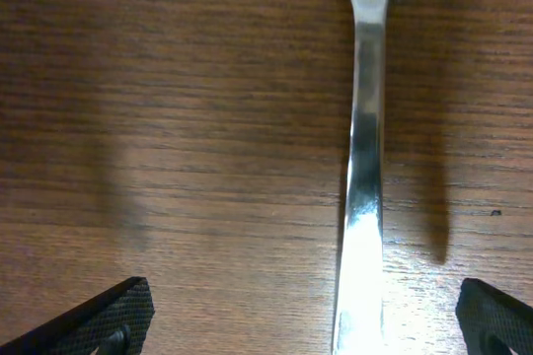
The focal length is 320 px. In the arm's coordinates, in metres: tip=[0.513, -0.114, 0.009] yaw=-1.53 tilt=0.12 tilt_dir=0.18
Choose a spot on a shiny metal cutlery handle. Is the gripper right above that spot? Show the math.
Shiny metal cutlery handle: pixel (357, 334)
Going straight down, the gripper lands at: (301, 262)
Gap right in the picture ≈ 0.019 m
Gap up in the picture ≈ -0.024 m
Picture right, in the arm's axes = (cos(yaw), sin(yaw)) = (cos(-1.53), sin(-1.53)) = (0.041, -0.999)
Picture up, in the arm's axes = (-sin(yaw), cos(yaw)) = (0.999, 0.041)
Move = gap right × picture right + gap up × picture up = 0.019 × (0.041, -0.999) + (-0.024) × (0.999, 0.041) = (-0.023, -0.020) m
New position = tip + move = (0.513, -0.114) + (-0.023, -0.020) = (0.490, -0.134) m
Length of the move = √((-0.023)² + (-0.020)²) = 0.030 m
Lined up (within 0.02 m)? 0.030 ≥ 0.02, so no
